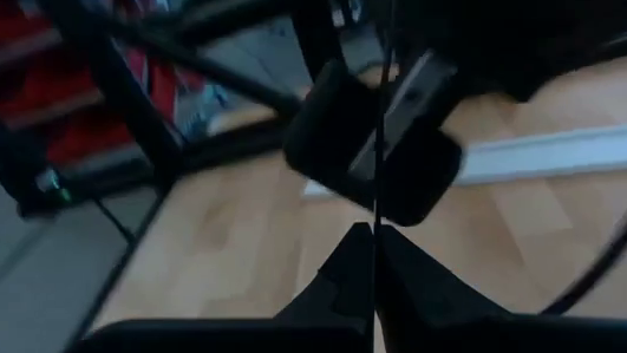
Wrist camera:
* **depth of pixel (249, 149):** 0.516 meters
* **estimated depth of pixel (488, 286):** 0.261 meters
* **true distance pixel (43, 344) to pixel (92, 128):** 1.934 meters
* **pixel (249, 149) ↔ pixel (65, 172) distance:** 0.332 meters
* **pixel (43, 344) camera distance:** 0.399 meters
